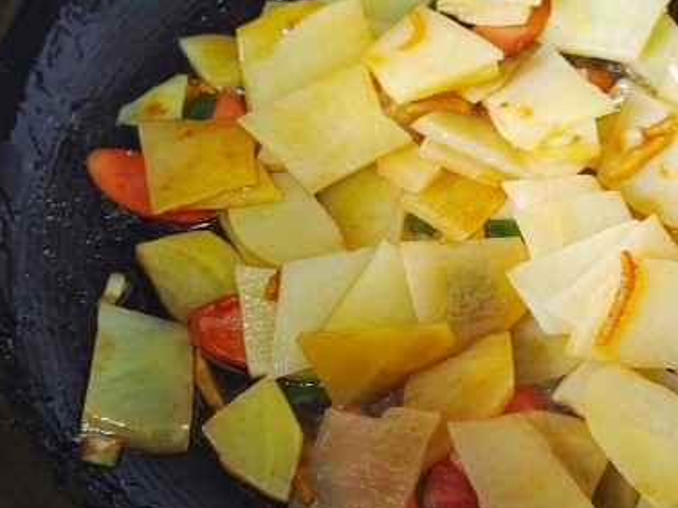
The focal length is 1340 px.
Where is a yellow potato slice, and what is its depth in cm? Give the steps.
Pixel: (327, 128)
Endpoints: (253, 136), (403, 128)
Apparent size = sqrt((403 - 253)^2 + (136 - 128)^2) = 150 px
Actual size: about 3.7 cm
Depth = focal length * actual size / apparent size = 1340 * 3.7 / 150 = 33.1 cm
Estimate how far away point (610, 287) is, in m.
0.30
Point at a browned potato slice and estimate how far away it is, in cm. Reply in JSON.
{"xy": [363, 471], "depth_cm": 29.7}
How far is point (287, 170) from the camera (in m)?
0.33
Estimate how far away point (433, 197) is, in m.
0.33
